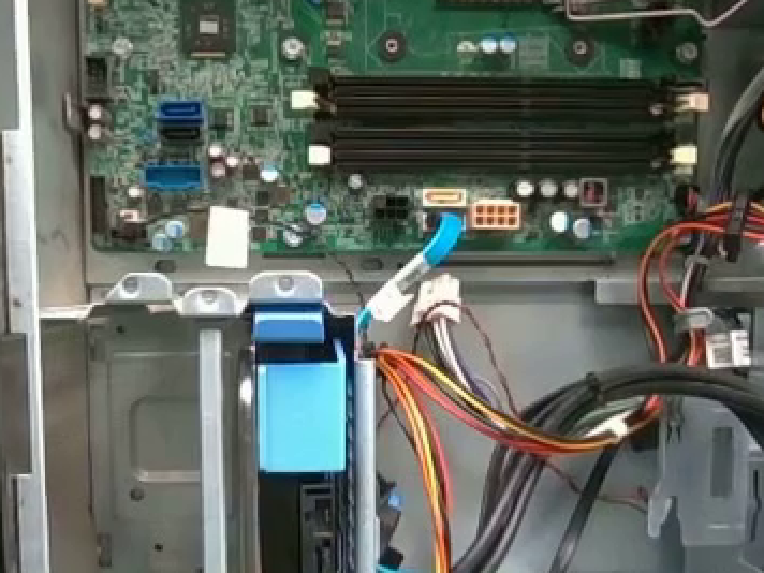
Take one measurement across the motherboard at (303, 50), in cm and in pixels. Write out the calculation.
Actual size ≈ 24.5 cm
Edges: (86, 50), (700, 50)
Apparent size = 700 - 86 = 614 px
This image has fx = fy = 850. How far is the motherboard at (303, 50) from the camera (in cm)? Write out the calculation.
Distance = focal length · actual size / apparent size = 850 · 24.5 / 614 = 33.9 cm
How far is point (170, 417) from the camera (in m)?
0.36
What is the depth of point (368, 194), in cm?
33.9
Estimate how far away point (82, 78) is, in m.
0.33
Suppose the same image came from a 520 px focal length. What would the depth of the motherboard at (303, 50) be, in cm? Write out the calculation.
Distance = focal length · actual size / apparent size = 520 · 24.5 / 614 = 20.7 cm
